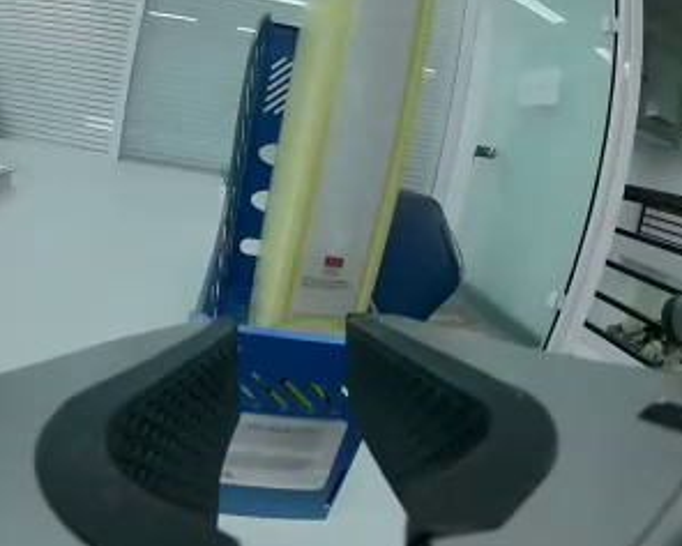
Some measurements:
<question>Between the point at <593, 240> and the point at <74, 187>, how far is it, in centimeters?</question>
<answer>roughly 204.0cm</answer>
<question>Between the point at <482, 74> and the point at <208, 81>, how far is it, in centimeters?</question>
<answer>roughly 188.0cm</answer>
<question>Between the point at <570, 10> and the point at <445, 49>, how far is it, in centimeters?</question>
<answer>roughly 110.2cm</answer>
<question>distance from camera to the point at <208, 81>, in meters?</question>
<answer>Around 0.858m.</answer>
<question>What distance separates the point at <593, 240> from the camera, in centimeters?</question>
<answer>158.3cm or so.</answer>
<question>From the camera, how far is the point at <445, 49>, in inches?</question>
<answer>Roughly 39.3in from the viewpoint.</answer>
